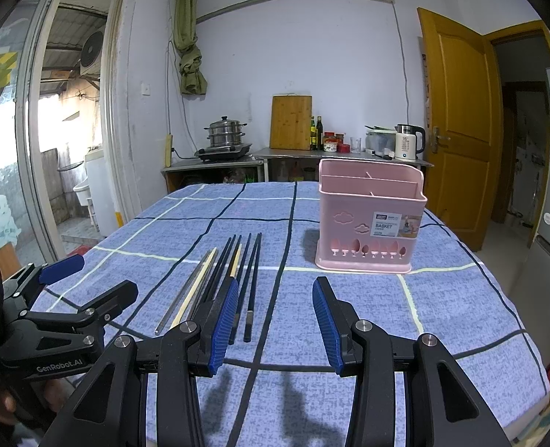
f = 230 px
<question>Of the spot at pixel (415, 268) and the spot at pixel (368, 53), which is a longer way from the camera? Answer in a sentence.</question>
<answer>That would be the spot at pixel (368, 53).</answer>
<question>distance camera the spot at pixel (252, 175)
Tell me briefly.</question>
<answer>145.3 centimeters, roughly.</answer>
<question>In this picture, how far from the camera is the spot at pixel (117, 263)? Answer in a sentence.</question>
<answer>It's 32.4 centimeters away.</answer>
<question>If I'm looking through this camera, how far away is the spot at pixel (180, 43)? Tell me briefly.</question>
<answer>Roughly 124.1 centimeters.</answer>
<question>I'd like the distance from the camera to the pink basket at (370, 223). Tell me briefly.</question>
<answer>27.1 centimeters, roughly.</answer>
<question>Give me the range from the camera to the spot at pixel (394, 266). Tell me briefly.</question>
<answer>Around 28.6 centimeters.</answer>
